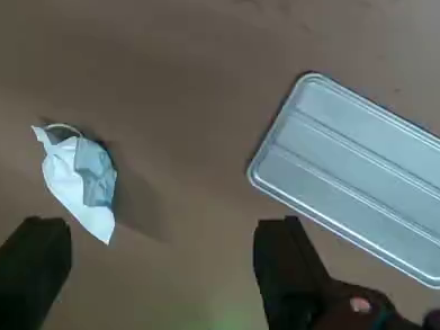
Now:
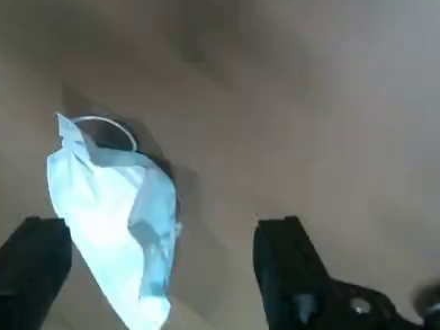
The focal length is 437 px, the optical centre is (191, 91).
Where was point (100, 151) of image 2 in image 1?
[59, 141]
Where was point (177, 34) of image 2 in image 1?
[81, 67]
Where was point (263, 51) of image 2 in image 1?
[121, 61]
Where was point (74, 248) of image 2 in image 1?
[74, 220]
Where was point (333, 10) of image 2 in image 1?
[141, 30]
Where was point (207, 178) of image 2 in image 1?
[123, 142]
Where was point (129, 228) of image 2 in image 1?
[76, 171]
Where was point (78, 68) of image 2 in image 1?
[42, 103]
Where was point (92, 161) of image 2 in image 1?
[54, 145]
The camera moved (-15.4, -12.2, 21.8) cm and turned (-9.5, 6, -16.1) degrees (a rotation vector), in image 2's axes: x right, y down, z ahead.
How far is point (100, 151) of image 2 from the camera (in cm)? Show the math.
In image 1: (59, 141)
Lens distortion: small
Corrected for the turn = (59, 141) rotated by (9.5, -6, 16.1) degrees = (9, 23)
Disparity in y = 23 - 151 = -128 px
Pixels from centre = 23 - 91 = -68 px
Depth = (focal length · move down - pixels from centre · move ahead) / disparity = (437 · (-12.2) - (-68) · 21.8) / (-128) = (-5331.4 - (-1482.4)) / (-128) = -3849 / (-128) = 30.1 cm
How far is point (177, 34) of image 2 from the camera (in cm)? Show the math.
In image 1: (81, 67)
Lens distortion: small
Corrected for the turn = (81, 67) rotated by (9.5, -6, 16.1) degrees = (50, -47)
Disparity in x = 50 - 177 = -127 px
Pixels from centre = 50 - 191 = -141 px
Depth = (focal length · move right - pixels from centre · move ahead) / disparity = (437 · (-15.4) - (-141) · 21.8) / (-127) = (-6729.8 - (-3073.8)) / (-127) = -3656 / (-127) = 28.8 cm
